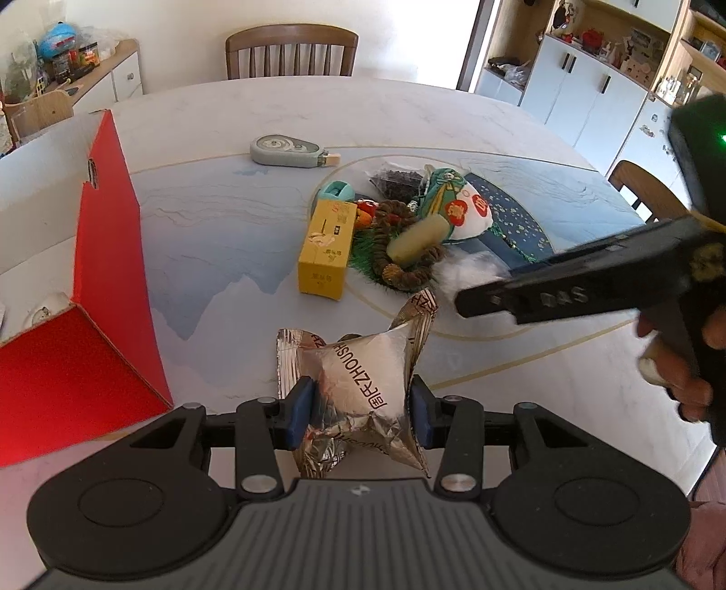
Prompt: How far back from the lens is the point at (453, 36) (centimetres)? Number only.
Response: 103

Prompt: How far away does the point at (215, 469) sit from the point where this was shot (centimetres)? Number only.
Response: 15

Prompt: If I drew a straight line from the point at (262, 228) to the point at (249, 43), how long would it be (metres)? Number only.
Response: 0.98

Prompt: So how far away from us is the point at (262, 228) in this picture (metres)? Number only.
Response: 0.26

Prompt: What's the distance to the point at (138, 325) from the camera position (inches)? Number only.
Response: 6

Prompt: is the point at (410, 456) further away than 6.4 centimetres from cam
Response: Yep.

